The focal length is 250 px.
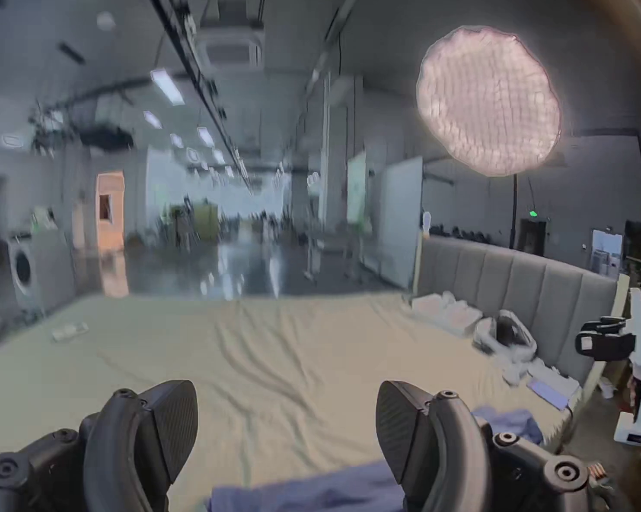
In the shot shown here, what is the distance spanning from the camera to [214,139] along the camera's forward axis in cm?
636.4

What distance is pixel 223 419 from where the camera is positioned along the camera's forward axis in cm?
39.1

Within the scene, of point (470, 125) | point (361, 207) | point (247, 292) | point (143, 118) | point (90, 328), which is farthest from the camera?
point (143, 118)

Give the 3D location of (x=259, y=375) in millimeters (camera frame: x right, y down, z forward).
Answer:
(-151, 307, 564)

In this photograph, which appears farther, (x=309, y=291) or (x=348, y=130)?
(x=348, y=130)

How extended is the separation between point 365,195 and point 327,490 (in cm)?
433.5

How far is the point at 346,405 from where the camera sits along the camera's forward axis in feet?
1.585

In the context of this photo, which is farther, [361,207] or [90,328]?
[361,207]

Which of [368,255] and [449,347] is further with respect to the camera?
[368,255]

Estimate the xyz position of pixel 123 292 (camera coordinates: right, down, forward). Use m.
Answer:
(-2.500, 0.429, 2.422)

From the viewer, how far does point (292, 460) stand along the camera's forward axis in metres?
0.320

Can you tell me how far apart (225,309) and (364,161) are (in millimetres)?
3994

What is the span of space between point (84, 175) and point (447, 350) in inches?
345.14

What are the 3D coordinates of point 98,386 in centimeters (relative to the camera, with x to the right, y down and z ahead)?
(-52.8, 31.0, 36.3)

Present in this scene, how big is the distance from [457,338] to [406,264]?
250.9cm

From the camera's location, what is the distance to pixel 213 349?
655mm

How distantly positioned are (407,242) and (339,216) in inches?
129.54

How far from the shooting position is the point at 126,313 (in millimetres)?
802

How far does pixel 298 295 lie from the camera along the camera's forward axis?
2.903 meters

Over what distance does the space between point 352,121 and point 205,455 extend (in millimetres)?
7163

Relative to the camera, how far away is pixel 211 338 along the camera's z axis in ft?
2.370

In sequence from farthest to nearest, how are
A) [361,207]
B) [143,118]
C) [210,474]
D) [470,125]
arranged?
[143,118] → [361,207] → [470,125] → [210,474]

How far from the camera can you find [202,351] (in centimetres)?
63.3
